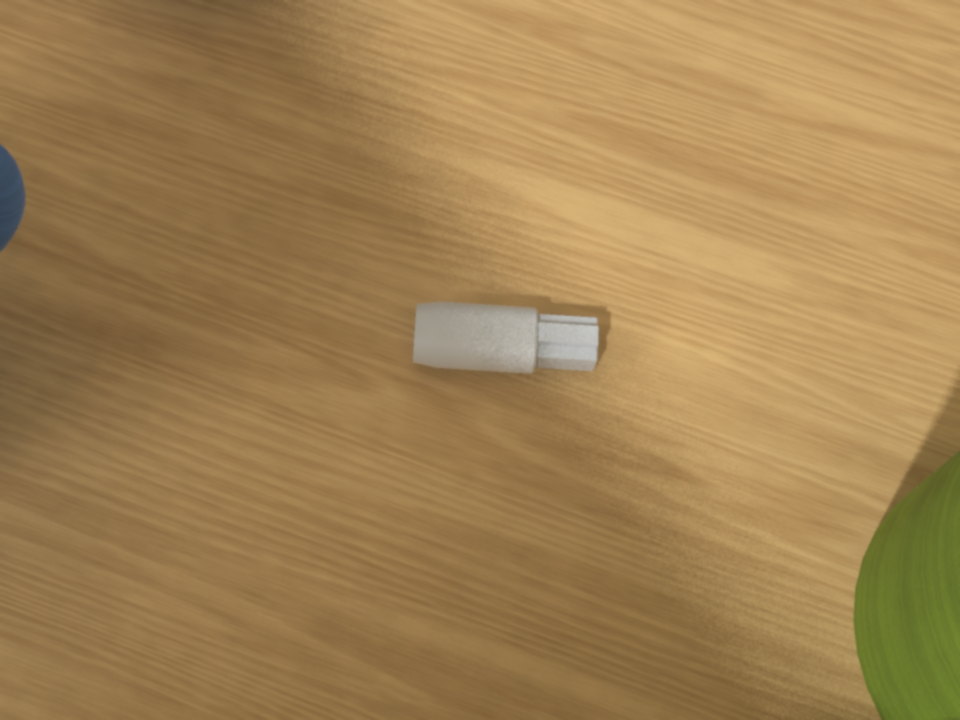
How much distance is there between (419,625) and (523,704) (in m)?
0.03

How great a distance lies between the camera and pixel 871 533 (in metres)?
0.32

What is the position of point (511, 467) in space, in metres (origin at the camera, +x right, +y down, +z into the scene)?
(0.008, 0.026, 0.321)

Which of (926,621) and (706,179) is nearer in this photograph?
(926,621)

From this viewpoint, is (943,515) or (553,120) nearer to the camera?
(943,515)

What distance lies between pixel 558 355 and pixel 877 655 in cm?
10.1

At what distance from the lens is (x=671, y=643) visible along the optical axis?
1.004ft

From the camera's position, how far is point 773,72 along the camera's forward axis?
372mm

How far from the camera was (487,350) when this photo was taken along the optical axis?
1.052 ft

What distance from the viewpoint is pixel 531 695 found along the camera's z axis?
0.30 m

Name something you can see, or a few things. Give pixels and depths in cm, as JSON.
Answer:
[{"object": "plug", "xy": [502, 338], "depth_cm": 32.1}]

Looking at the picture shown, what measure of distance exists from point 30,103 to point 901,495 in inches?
9.73

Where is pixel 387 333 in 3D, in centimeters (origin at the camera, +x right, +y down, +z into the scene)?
(-2.3, -0.7, 33.3)

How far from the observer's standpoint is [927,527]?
274 millimetres

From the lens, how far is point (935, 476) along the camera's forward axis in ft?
0.96

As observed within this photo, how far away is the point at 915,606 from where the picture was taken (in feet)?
0.90

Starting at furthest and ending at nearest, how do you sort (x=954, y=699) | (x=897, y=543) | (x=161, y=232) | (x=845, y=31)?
(x=845, y=31) → (x=161, y=232) → (x=897, y=543) → (x=954, y=699)
